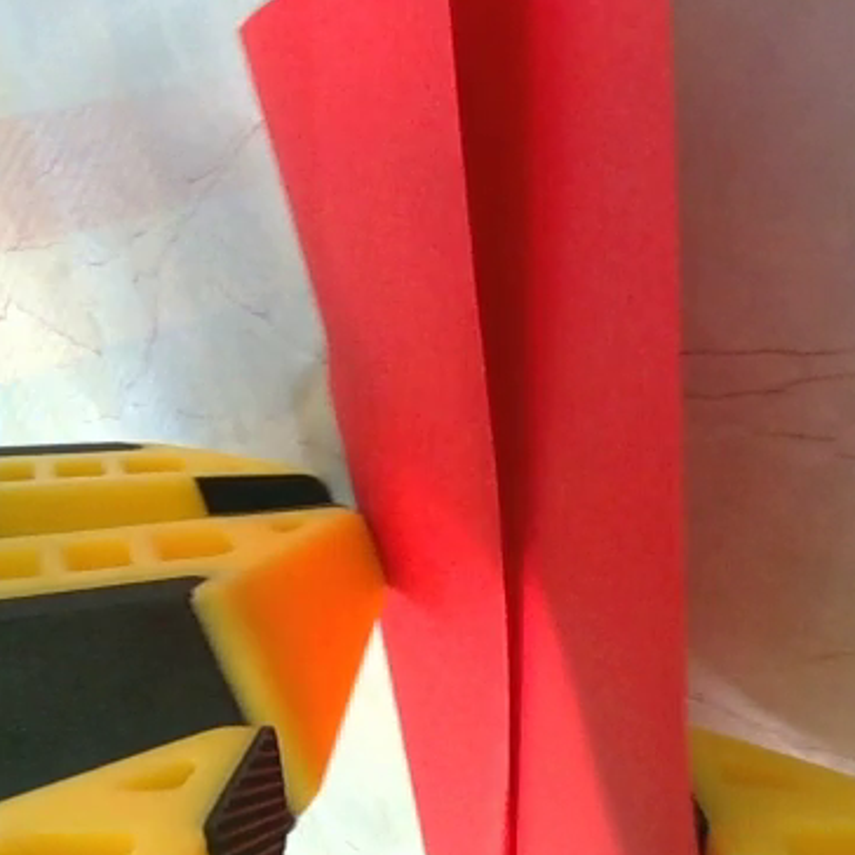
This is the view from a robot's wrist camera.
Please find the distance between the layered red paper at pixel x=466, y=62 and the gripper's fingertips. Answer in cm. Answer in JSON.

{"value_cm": 7.1}

